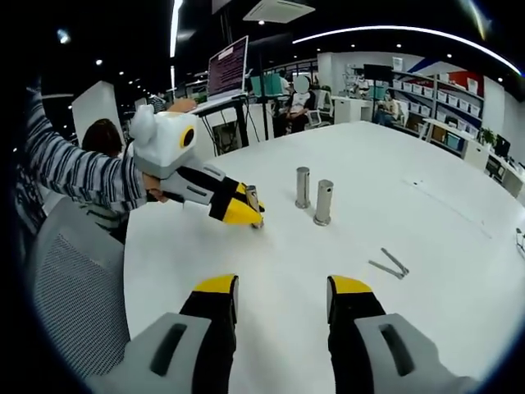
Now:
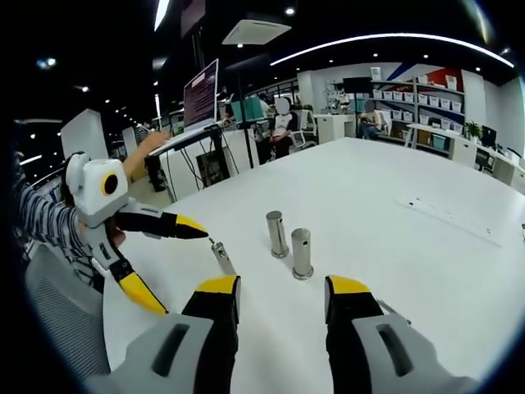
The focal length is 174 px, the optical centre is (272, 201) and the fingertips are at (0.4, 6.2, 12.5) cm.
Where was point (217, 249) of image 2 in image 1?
[250, 190]
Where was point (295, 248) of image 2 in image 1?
[319, 195]
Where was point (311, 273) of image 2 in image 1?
[328, 221]
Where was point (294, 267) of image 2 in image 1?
[315, 214]
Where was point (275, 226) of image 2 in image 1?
[302, 179]
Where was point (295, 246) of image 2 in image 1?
[320, 193]
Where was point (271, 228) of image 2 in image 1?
[299, 180]
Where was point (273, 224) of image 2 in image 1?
[301, 177]
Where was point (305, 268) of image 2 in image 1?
[325, 215]
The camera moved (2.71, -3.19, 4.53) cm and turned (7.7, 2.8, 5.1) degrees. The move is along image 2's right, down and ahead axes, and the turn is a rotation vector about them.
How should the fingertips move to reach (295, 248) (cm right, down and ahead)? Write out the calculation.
In image 1: (319, 195)
Lens distortion: small
Without the rotation = (319, 195) rotated by (-7.7, -2.8, -5.1) degrees = (310, 215)
Shift in y = 215 - 248 = -33 px
Pixels from centre = 215 - 201 = 14 px
Depth = (focal length · move down - pixels from centre · move ahead) / shift = (174 · (-3.19) - 14 · 4.53) / (-33) = (-555.06 - 63.42) / (-33) = -618.48 / (-33) = 18.7 cm
Right of the camera ≈ 2.5 cm
Down from the camera ≈ 5.2 cm
Offset = (right, down, depth) - fingertips = (2.5, 5.2, 18.7) - (0.4, 6.2, 12.5) = (2.1, -1.0, 6.2) cm
Between the fingers? no
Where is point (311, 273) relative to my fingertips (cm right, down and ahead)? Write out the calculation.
In image 1: (328, 221)
Lens distortion: too large to triangulate
Depth by eye ≈ 19.8 cm
Right of the camera ≈ 4.7 cm
Down from the camera ≈ 8.9 cm
Offset = (right, down, depth) - fingertips = (4.7, 8.9, 19.8) - (0.4, 6.2, 12.5) = (4.3, 2.7, 7.3) cm
Between the fingers? no
